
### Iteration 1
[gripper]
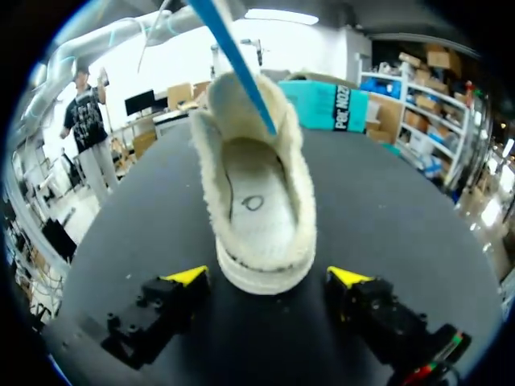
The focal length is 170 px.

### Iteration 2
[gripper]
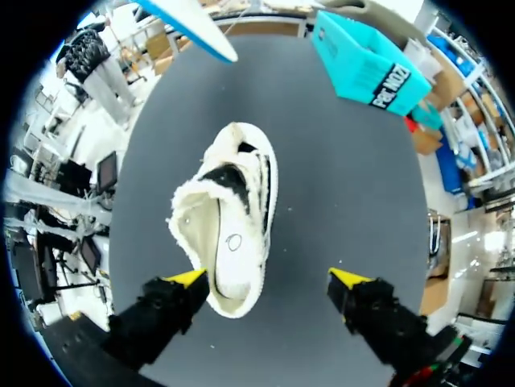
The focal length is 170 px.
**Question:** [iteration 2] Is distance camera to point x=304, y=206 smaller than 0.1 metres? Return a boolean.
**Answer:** False

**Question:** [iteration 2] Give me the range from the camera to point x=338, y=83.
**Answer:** 0.278 metres.


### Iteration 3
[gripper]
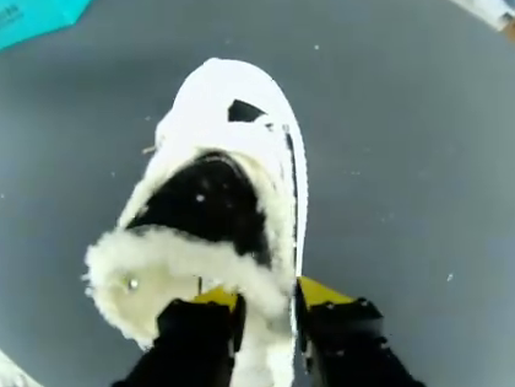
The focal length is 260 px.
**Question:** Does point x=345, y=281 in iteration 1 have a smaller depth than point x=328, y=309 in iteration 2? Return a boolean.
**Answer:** True

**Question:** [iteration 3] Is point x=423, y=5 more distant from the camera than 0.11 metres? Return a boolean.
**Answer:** True


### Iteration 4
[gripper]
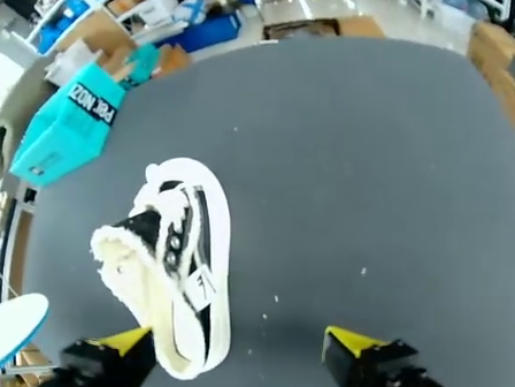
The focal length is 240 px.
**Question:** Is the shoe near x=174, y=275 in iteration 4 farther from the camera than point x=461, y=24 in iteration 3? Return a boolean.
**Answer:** False

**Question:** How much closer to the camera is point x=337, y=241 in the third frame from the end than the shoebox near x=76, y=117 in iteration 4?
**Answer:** 0.154 metres.

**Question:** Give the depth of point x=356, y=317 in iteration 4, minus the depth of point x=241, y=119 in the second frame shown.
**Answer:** -0.073 metres.

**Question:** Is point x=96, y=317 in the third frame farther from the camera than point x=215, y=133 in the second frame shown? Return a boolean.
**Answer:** False

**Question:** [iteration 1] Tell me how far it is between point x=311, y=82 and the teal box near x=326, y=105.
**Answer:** 0.081 metres.

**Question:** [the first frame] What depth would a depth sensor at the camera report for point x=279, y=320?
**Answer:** 0.097 metres.

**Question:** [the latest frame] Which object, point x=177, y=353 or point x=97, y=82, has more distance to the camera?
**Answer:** Point x=97, y=82.

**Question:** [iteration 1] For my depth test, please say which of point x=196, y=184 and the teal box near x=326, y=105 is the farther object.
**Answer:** The teal box near x=326, y=105.

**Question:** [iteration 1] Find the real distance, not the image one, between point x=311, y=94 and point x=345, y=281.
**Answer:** 0.455 metres.

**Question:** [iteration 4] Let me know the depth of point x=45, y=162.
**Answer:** 0.440 metres.

